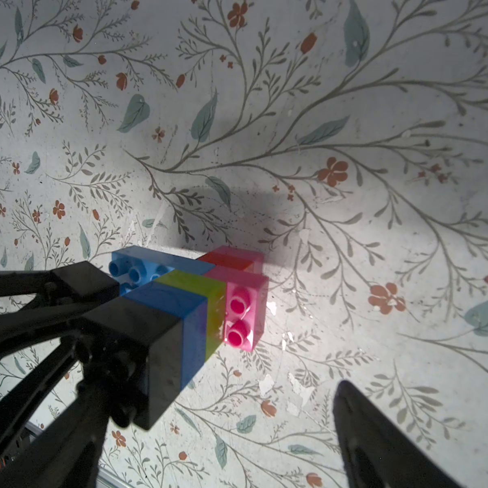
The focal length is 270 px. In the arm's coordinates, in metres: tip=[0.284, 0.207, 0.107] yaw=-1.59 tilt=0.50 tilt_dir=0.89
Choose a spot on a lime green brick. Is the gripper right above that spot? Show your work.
Lime green brick: at (194, 283)
Where the gripper would land: (286, 295)
Error right in the picture ≈ -0.029 m
Error up in the picture ≈ 0.025 m
Picture right, in the arm's axes = (cos(yaw), sin(yaw)) = (cos(-1.59), sin(-1.59)) = (-0.019, -1.000)
Picture up, in the arm's axes = (-sin(yaw), cos(yaw)) = (1.000, -0.019)
Move = error right × picture right + error up × picture up = -0.029 × (-0.019, -1.000) + 0.025 × (1.000, -0.019) = (0.026, 0.029) m
New position = tip + move = (0.284, 0.207) + (0.026, 0.029) = (0.310, 0.236) m
Distance to move = √(0.026² + 0.029²) = 0.039 m
Lined up (within 0.02 m)? 0.039 ≥ 0.02, so no
